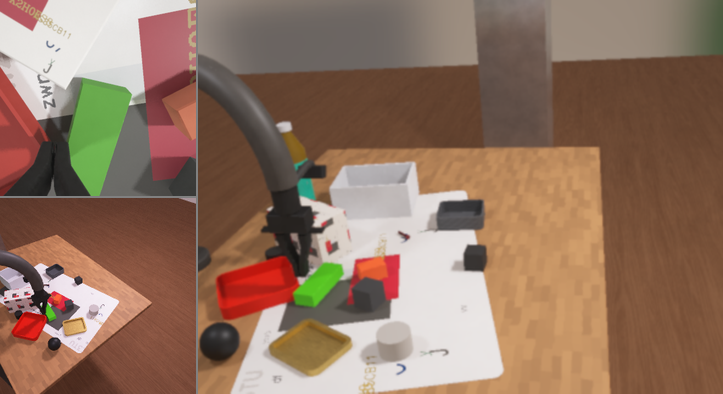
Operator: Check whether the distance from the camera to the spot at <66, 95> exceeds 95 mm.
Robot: Yes
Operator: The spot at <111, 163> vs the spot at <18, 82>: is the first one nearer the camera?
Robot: No
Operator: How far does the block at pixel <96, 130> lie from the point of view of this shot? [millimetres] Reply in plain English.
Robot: The camera's distance to the block at pixel <96, 130> comes out to 165 mm.
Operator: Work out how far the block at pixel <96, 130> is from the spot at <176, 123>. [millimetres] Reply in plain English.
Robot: The estimated distance from the spot at <176, 123> to the block at pixel <96, 130> is 67 mm.
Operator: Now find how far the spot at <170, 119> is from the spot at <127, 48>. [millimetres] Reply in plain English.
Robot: In the real scene, the spot at <127, 48> and the spot at <170, 119> are separated by 73 mm, point to point.
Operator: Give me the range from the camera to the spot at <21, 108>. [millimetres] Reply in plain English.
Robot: The spot at <21, 108> is at a depth of 166 mm.
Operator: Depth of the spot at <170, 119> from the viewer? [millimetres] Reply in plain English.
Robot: The spot at <170, 119> is at a depth of 193 mm.
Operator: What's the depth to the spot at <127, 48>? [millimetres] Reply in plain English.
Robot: Relative to the camera, the spot at <127, 48> sits at a depth of 172 mm.
